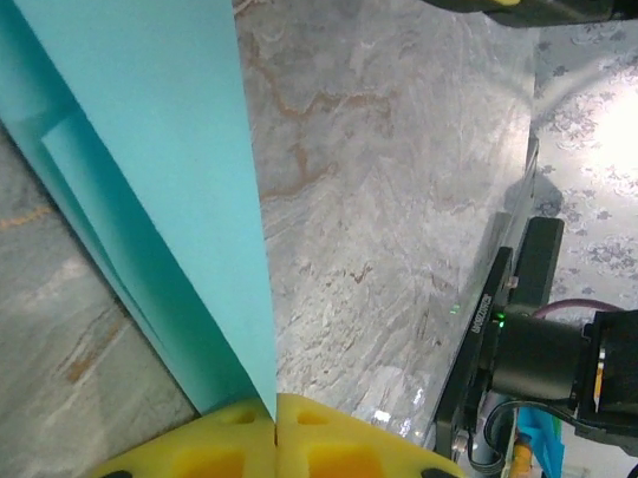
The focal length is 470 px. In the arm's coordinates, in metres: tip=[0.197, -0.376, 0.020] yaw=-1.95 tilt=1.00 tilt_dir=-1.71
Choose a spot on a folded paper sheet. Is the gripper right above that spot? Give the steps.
Folded paper sheet: at (154, 139)
Spot straight below the gripper: (241, 409)
Error right in the picture ≈ -0.027 m
Error up in the picture ≈ 0.056 m
Picture right, in the arm's axes = (cos(yaw), sin(yaw)) = (cos(-1.95), sin(-1.95)) = (-0.370, -0.929)
Picture up, in the arm's axes = (-sin(yaw), cos(yaw)) = (0.929, -0.370)
Move = error right × picture right + error up × picture up = -0.027 × (-0.370, -0.929) + 0.056 × (0.929, -0.370) = (0.062, 0.004) m
Target = tip + move = (0.197, -0.376) + (0.062, 0.004) = (0.259, -0.372) m
Distance to move = √(0.062² + 0.004²) = 0.062 m
Lined up (within 0.02 m)? 0.062 ≥ 0.02, so no
